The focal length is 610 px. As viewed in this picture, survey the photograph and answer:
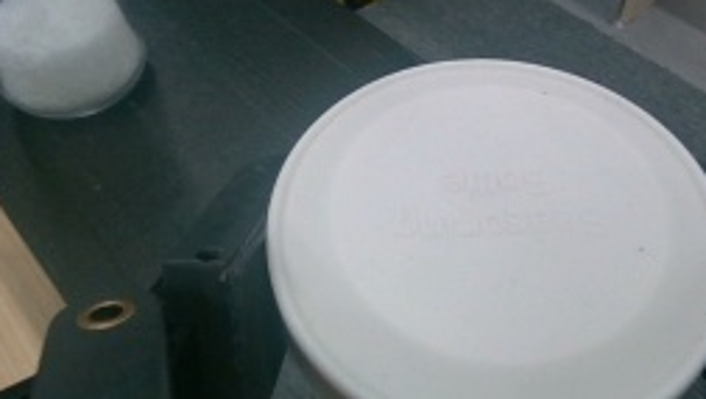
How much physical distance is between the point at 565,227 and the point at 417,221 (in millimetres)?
21

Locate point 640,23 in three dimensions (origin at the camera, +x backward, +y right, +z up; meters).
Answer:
(-1.666, 0.844, 0.515)

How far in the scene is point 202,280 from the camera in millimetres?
79

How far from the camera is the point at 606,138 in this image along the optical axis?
9.4 cm

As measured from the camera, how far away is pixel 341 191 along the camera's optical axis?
90 millimetres

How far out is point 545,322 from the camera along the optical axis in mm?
76

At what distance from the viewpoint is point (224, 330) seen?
0.080 m

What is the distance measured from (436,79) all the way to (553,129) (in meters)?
0.024

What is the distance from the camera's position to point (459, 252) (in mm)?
83

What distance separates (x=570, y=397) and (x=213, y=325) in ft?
0.146

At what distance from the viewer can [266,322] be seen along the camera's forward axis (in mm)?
89

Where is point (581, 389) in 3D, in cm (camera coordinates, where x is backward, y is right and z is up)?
(-7.0, 2.7, -2.2)

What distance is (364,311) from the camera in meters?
0.079

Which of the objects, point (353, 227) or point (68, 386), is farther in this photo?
point (353, 227)

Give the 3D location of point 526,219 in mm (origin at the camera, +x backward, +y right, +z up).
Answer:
(-85, 25, -3)

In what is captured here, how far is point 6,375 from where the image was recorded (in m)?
0.544

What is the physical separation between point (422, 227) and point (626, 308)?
29 millimetres

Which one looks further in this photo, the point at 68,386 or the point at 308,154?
the point at 308,154

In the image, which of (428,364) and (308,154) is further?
(308,154)

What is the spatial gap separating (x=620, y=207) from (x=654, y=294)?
0.046 feet
